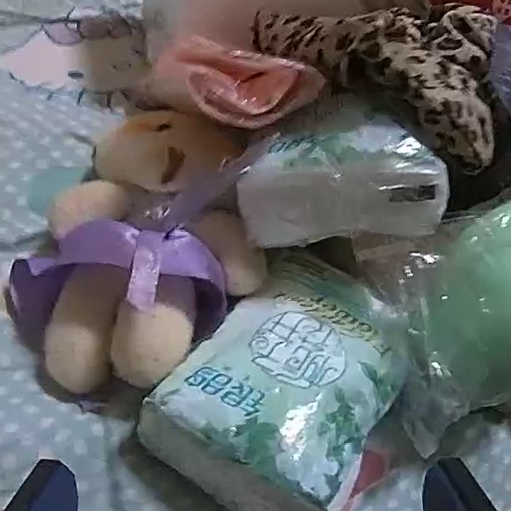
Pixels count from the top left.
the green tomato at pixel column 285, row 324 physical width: Not in the image.
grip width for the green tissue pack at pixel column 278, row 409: 4.8 centimeters.
